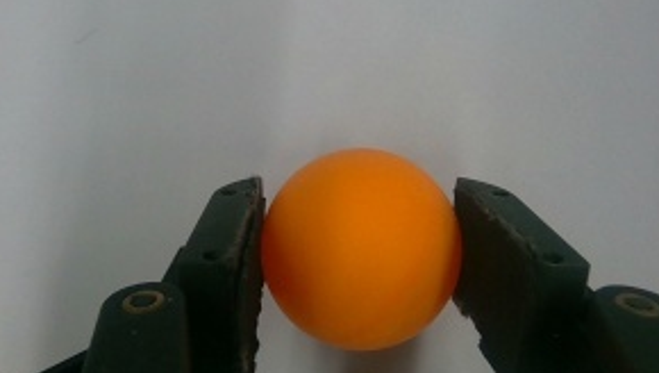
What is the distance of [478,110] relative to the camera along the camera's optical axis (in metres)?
0.135

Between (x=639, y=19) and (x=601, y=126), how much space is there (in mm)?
31

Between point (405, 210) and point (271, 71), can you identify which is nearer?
point (405, 210)

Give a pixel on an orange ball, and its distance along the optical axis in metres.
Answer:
(360, 249), 0.073 metres

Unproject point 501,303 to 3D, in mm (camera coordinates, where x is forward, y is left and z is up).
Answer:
(75, -26, -18)

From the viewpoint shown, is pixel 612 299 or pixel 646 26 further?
pixel 646 26

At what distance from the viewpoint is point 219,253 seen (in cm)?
7.0

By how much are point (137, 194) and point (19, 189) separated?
0.037 metres

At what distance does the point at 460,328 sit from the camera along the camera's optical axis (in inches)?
5.04

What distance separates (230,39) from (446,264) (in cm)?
9.7

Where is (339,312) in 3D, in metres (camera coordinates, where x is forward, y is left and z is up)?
(0.075, -0.001, -0.019)

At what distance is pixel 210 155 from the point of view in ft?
0.459

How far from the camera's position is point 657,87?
13.1cm

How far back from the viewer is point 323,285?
0.245 feet

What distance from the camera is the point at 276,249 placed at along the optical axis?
3.23 inches

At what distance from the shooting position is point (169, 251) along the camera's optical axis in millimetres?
137

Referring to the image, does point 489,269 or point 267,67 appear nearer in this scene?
point 489,269
